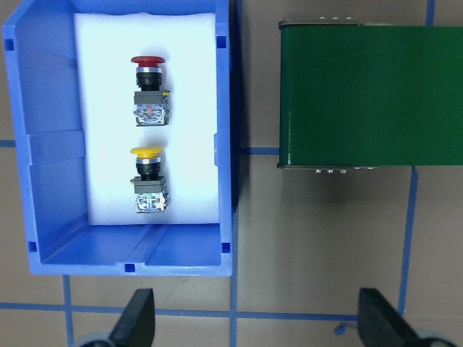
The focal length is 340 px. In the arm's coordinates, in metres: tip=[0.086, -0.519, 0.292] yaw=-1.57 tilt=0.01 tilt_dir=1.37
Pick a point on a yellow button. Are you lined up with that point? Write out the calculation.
Yellow button: at (143, 152)
Spot straight below the gripper: (246, 193)
Error right in the image ≈ -0.118 m
Error up in the image ≈ 0.060 m
Image right, in the arm's axes = (cos(yaw), sin(yaw)) = (cos(-1.57), sin(-1.57)) = (0.001, -1.000)
Image up, in the arm's axes = (-sin(yaw), cos(yaw)) = (1.000, 0.001)
Move = error right · image right + error up · image up = -0.118 · (0.001, -1.000) + 0.060 · (1.000, 0.001) = (0.060, 0.118) m
Goal = tip + move = (0.086, -0.519) + (0.060, 0.118) = (0.146, -0.401) m
Distance to move = √(0.060² + 0.118²) = 0.132 m
Lined up (within 0.02 m)? 0.132 ≥ 0.02, so no
